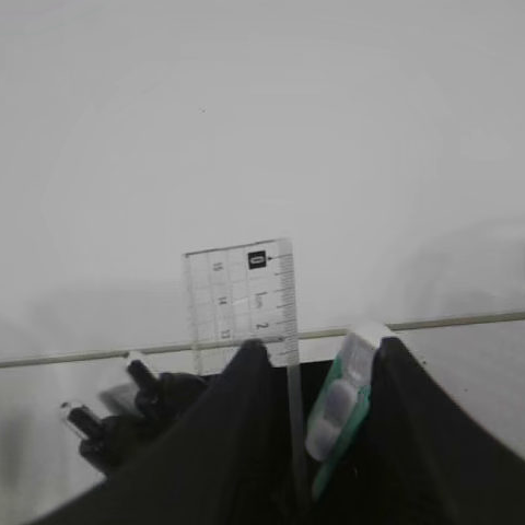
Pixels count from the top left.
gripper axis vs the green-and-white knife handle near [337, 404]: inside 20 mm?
No
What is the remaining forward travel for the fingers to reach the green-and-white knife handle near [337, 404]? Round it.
The remaining forward travel before the fingers are even with the green-and-white knife handle near [337, 404] is 0.02 m.
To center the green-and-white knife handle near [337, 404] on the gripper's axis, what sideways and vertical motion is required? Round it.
To line the gripper up with the green-and-white knife handle near [337, 404] in its own frame, it should move 0.01 m to the right and 0.03 m down.
